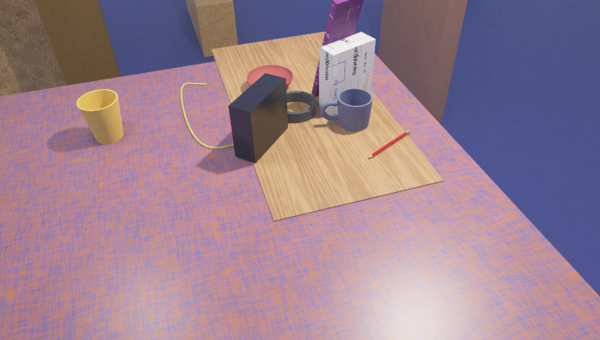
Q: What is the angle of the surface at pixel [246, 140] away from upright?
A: About 0°
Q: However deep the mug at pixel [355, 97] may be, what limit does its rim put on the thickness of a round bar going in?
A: About 0.065 meters
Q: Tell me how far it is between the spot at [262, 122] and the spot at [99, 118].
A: About 0.326 meters
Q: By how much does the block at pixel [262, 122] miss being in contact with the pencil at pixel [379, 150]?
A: About 0.191 meters
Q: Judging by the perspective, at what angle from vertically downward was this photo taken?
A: About 49°
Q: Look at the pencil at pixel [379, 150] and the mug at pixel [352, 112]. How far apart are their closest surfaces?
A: About 0.067 meters
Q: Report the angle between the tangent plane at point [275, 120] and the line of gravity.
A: About 0°
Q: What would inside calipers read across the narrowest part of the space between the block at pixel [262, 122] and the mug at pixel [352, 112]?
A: About 0.069 meters
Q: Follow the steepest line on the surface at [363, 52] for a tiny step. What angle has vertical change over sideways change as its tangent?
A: About 90°
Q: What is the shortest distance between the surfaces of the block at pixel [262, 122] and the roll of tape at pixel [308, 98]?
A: About 0.017 meters
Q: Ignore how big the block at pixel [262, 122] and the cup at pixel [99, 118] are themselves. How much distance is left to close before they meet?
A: About 0.245 meters
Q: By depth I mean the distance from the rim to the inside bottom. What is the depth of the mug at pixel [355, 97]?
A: About 0.057 meters
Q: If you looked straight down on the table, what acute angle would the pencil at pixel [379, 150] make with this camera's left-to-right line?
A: About 42°
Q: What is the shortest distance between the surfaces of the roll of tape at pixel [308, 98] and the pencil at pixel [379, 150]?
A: About 0.173 meters
